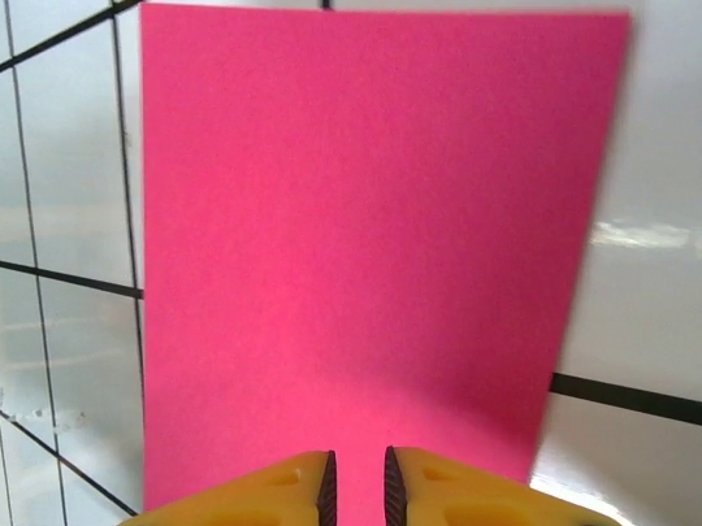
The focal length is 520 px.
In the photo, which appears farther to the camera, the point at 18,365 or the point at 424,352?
the point at 18,365

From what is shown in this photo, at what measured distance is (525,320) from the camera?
0.316 ft

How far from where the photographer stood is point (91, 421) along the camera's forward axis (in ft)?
0.770

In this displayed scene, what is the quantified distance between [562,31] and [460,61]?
19 mm

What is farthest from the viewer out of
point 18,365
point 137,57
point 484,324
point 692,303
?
point 18,365

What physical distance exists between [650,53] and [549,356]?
5.3 cm

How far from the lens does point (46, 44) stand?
0.720 feet

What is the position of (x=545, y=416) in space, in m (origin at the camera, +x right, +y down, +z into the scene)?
(0.037, 0.029, 0.097)

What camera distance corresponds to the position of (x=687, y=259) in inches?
3.15

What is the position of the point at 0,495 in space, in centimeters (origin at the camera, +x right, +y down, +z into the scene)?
(-24.9, 16.5, 35.4)

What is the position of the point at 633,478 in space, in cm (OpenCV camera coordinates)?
(5.0, 3.8, 8.8)

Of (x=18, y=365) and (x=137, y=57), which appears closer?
(x=137, y=57)

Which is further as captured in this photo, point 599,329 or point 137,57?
point 137,57

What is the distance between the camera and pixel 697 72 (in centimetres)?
7.7

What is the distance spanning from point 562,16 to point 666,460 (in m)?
0.077

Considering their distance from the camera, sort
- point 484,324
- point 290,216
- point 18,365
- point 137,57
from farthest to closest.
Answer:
point 18,365, point 137,57, point 290,216, point 484,324

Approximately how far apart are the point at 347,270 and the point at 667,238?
64mm

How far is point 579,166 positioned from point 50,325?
25.6cm

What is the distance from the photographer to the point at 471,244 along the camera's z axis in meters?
0.101

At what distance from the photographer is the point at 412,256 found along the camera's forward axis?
109mm

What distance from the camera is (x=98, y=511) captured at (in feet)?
0.798

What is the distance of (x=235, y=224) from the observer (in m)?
0.136
